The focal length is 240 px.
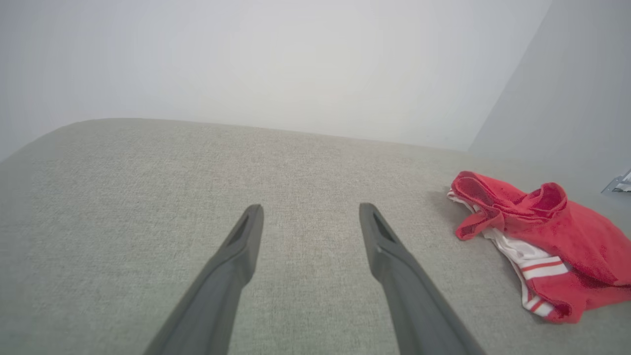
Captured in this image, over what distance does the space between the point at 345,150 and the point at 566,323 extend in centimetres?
31.7

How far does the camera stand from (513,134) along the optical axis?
0.742 m

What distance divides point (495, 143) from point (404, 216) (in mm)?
682

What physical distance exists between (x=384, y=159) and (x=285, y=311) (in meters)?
0.279

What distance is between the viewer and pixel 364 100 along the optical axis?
0.638 meters

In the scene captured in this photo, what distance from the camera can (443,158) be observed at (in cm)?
44.2

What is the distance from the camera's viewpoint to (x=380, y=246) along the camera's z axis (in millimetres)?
80

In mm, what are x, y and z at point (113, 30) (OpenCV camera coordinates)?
(-414, -283, 479)

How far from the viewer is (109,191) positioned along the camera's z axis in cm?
24.9

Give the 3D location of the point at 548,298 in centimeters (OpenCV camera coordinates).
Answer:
(20.9, 11.7, 20.3)

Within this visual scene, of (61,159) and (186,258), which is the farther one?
(61,159)

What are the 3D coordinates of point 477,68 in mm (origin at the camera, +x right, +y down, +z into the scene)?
(432, -264, 628)

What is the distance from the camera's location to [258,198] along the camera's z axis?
267mm

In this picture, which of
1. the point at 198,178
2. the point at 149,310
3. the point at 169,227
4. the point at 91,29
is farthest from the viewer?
the point at 91,29

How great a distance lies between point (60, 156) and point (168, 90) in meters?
0.313

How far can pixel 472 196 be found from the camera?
26.3cm

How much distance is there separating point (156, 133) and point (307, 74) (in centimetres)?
35.7

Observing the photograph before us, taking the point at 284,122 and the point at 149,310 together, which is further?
the point at 284,122

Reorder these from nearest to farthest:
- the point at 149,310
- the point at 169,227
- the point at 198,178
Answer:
the point at 149,310
the point at 169,227
the point at 198,178

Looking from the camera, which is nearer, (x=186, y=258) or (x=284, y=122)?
(x=186, y=258)

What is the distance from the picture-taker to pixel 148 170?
11.22 inches

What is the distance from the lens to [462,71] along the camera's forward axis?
0.627 meters

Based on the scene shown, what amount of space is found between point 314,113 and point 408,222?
0.433 metres
